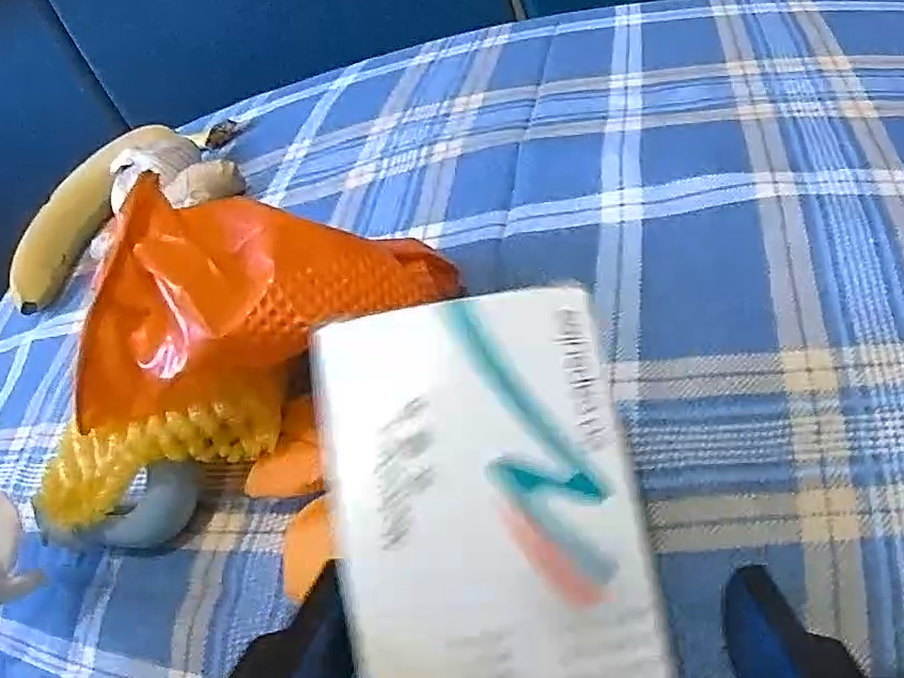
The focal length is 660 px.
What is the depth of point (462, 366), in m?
0.114
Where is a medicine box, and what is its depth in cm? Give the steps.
Pixel: (496, 552)
Edges: (341, 589), (647, 526)
Size in the image = sqrt((647 - 341)^2 + (589 - 526)^2) = 312 px
Real size ≈ 5.1 cm
Depth = focal length * real size / size in the image = 660 * 5.1 / 312 = 10.8 cm
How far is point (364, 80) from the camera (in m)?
0.305
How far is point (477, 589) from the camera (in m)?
0.100
